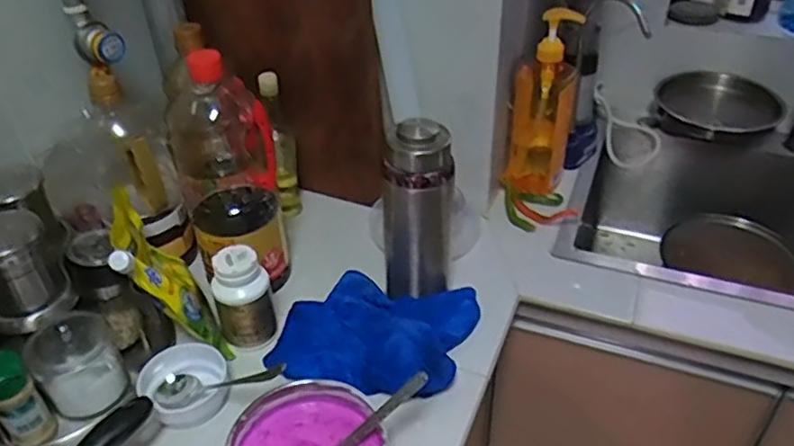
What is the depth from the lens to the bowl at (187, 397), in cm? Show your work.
Edges: (135, 387), (229, 387)
Actual size across the view ~ 10.0 cm
Apparent size = 229 - 135 = 94 px
Focal length ~ 650 px
Depth = focal length * actual size / apparent size = 650 * 10.0 / 94 = 69.1 cm
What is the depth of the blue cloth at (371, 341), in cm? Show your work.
Edges: (286, 315), (463, 341)
Actual size across the view ~ 20.5 cm
Apparent size = sqrt((463 - 286)**2 + (341 - 315)**2) = 179 px
Depth = focal length * actual size / apparent size = 650 * 20.5 / 179 = 74.4 cm
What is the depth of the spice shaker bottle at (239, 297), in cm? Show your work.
Edges: (233, 245), (251, 350)
Actual size across the view ~ 12.0 cm
Apparent size = sqrt((251 - 233)**2 + (350 - 245)**2) = 107 px
Depth = focal length * actual size / apparent size = 650 * 12.0 / 107 = 72.9 cm
